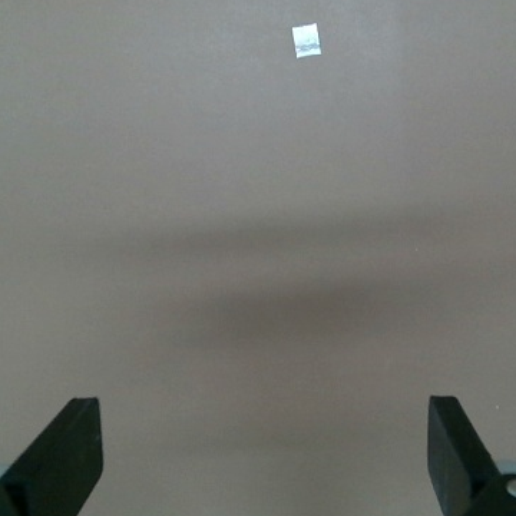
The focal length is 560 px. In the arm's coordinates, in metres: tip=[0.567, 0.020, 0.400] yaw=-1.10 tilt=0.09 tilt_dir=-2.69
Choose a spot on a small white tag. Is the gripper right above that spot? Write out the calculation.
Small white tag: at (306, 39)
Where the gripper would land: (290, 189)
Error right in the image ≈ 0.020 m
Error up in the image ≈ 0.147 m
Image right, in the arm's axes = (cos(yaw), sin(yaw)) = (cos(-1.10), sin(-1.10)) = (0.454, -0.891)
Image up, in the arm's axes = (-sin(yaw), cos(yaw)) = (0.891, 0.454)
Move = error right × image right + error up × image up = 0.020 × (0.454, -0.891) + 0.147 × (0.891, 0.454) = (0.140, 0.049) m
Goal = tip + move = (0.567, 0.020) + (0.140, 0.049) = (0.707, 0.069) m
Length of the move = √(0.140² + 0.049²) = 0.148 m
Lined up (within 0.02 m)? 0.148 ≥ 0.02, so no
